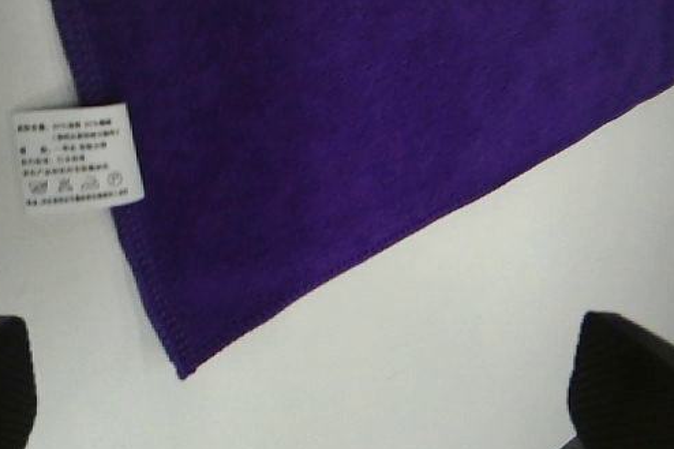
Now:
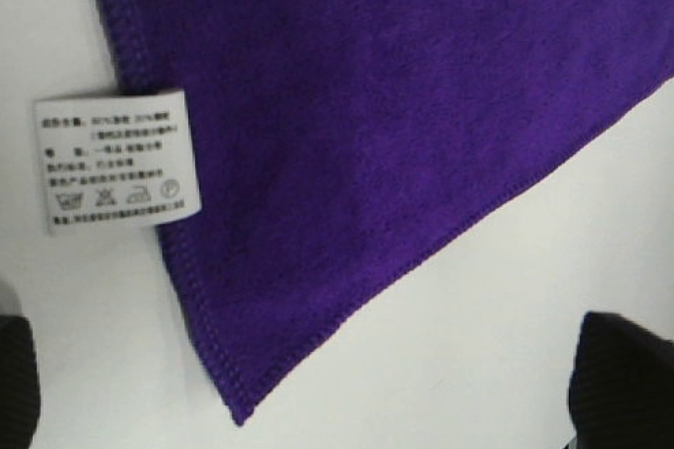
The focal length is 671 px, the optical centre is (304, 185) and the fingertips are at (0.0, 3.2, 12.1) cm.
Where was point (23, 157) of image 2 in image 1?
[4, 155]
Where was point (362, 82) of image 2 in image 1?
[295, 101]
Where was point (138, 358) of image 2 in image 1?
[98, 322]
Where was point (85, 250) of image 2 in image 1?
[53, 228]
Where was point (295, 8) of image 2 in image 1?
[228, 42]
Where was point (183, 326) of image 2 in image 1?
[136, 295]
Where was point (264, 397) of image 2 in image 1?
[207, 359]
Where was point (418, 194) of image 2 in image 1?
[358, 198]
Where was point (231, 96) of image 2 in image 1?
[172, 109]
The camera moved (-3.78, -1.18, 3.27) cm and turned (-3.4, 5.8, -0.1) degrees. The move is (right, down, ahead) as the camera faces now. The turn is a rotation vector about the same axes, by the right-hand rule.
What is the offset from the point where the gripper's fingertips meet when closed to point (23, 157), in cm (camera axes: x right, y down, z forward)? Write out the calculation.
Same point in image 1: (4, 155)
Lens distortion: small
Corrected for the turn = (4, 155) rotated by (3.4, -5.8, 0.1) degrees = (-83, 112)
Shift in x = -83 - 23 = -106 px
Pixels from centre = -83 - 304 = -387 px
Depth = (focal length * move right - pixels from centre * move ahead) / shift = (671 * (-3.78) - (-387) * 3.27) / (-106) = (-2536.38 - (-1265.49)) / (-106) = -1270.89 / (-106) = 12.0 cm
Right of the camera = (x - centre x) * depth / focal length = (23 - 304) * 12.0 / 671 = -5.0 cm
Down from the camera = (y - centre y) * depth / focal length = (157 - 185) * 12.0 / 671 = -0.5 cm
From the fingertips = (right, down, depth) - fingertips = (-5.0, -0.5, 12.0) - (0.0, 3.2, 12.1) = (-5.0, -3.7, -0.1) cm
Between the fingers? no
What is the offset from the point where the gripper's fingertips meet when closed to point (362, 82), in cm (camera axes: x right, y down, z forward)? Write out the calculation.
Same point in image 1: (295, 101)
Lens distortion: small
Corrected for the turn = (295, 101) rotated by (3.4, -5.8, 0.1) degrees = (226, 59)
Shift in x = 226 - 362 = -136 px
Pixels from centre = 226 - 304 = -78 px
Depth = (focal length * move right - pixels from centre * move ahead) / shift = (671 * (-3.78) - (-78) * 3.27) / (-136) = (-2536.38 - (-255.06)) / (-136) = -2281.32 / (-136) = 16.8 cm
Right of the camera = (x - centre x) * depth / focal length = (362 - 304) * 16.8 / 671 = 1.5 cm
Down from the camera = (y - centre y) * depth / focal length = (82 - 185) * 16.8 / 671 = -2.6 cm
From the fingertips = (right, down, depth) - fingertips = (1.5, -2.6, 16.8) - (0.0, 3.2, 12.1) = (1.5, -5.8, 4.7) cm
Between the fingers? no
